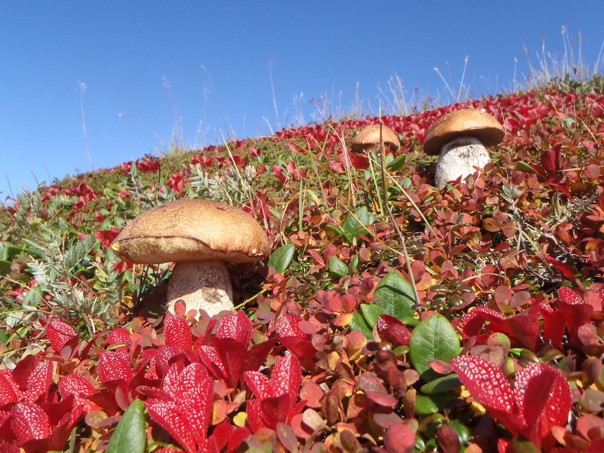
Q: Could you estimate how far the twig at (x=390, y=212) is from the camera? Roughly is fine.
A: 25 cm
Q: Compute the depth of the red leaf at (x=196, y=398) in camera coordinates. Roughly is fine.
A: 18 cm
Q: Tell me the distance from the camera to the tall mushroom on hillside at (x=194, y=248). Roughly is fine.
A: 28 cm
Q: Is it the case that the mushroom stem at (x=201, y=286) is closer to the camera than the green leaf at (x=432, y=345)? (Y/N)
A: N
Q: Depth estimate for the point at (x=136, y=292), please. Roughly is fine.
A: 38 cm
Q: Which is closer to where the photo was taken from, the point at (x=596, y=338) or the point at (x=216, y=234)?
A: the point at (x=596, y=338)
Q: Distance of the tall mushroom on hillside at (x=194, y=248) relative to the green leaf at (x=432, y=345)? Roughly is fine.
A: 16 cm
